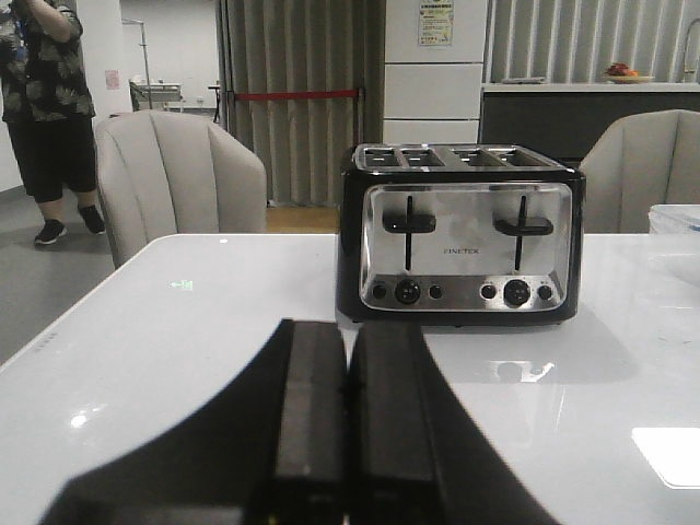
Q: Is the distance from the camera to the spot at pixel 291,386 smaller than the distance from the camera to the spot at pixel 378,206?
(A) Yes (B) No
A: (A)
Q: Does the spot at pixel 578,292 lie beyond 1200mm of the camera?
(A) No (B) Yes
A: (A)
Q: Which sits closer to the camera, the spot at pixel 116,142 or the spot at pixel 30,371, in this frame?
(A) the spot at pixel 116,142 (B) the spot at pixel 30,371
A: (B)
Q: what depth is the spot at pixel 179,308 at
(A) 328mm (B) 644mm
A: (B)
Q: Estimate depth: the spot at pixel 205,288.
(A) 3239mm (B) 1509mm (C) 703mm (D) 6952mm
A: (C)
